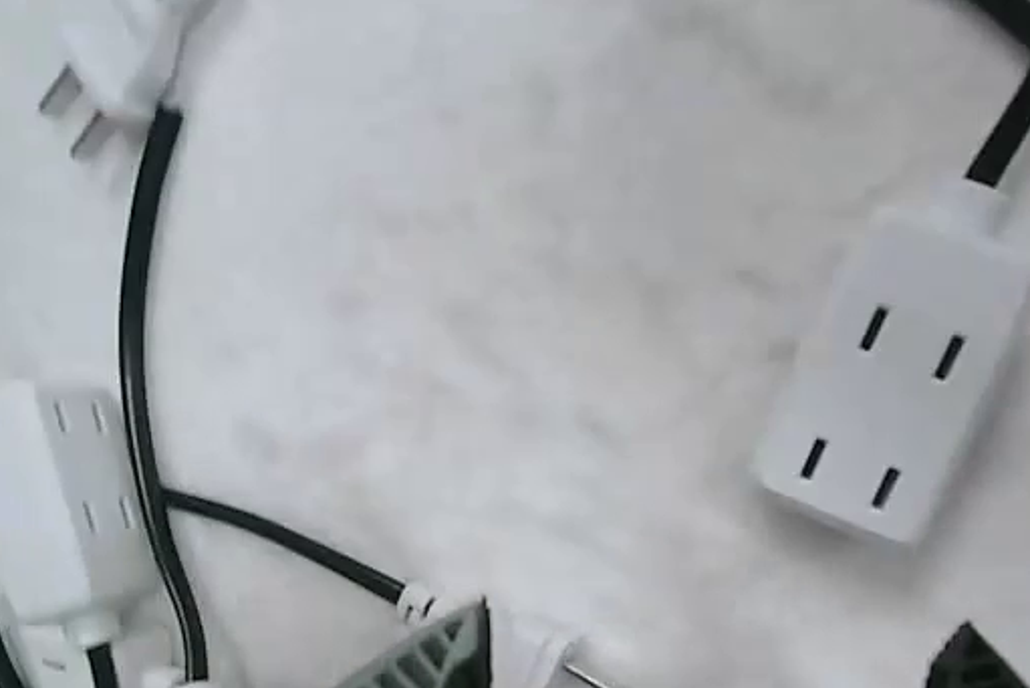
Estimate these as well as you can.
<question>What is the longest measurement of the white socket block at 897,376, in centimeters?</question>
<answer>around 5.1 cm</answer>
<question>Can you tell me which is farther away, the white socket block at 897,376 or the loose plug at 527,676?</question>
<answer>The loose plug, by depth.</answer>
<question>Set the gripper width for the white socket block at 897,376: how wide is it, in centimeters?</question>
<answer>Something like 2.9 cm.</answer>
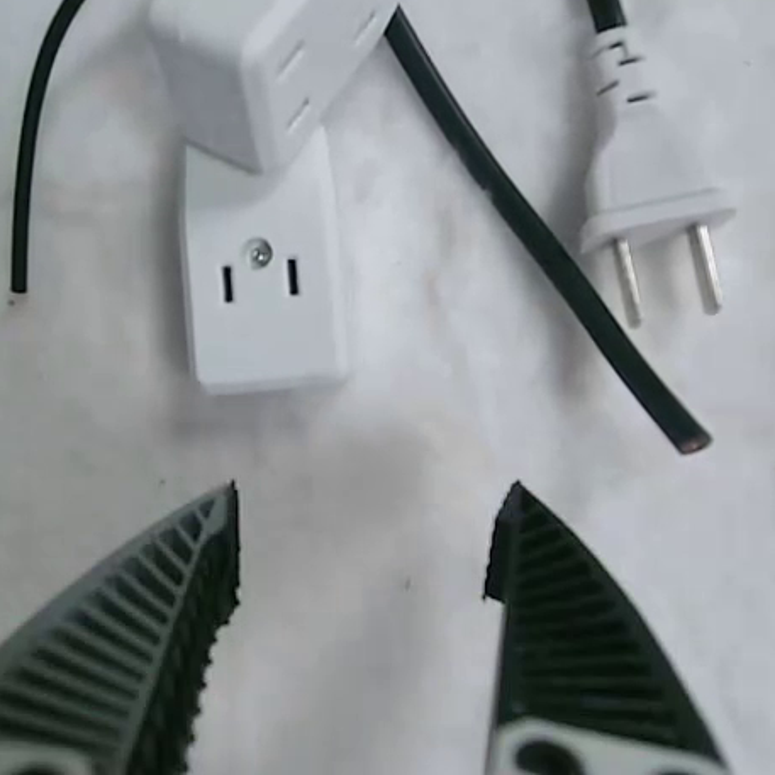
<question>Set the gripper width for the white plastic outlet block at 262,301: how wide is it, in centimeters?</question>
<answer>Something like 2.9 cm.</answer>
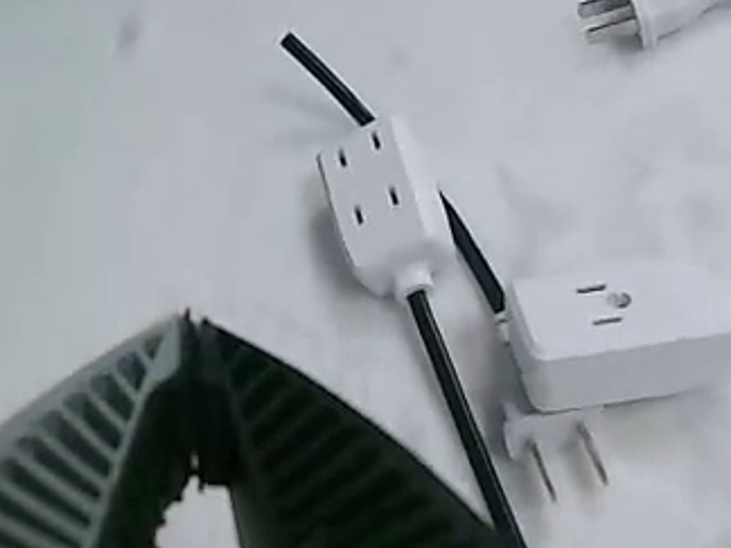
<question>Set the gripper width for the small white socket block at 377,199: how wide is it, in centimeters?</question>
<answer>Something like 3.1 cm.</answer>
